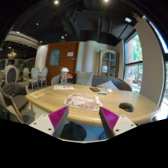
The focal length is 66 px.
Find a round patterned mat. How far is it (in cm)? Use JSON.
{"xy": [82, 101], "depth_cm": 43.2}
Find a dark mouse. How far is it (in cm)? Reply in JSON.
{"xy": [126, 107], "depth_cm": 32.9}
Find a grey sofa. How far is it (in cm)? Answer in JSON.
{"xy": [105, 80], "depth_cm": 172.7}
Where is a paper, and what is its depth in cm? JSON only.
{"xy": [34, 94], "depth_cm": 41.0}
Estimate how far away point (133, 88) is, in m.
1.637
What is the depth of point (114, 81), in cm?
169.2
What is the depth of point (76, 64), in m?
3.032
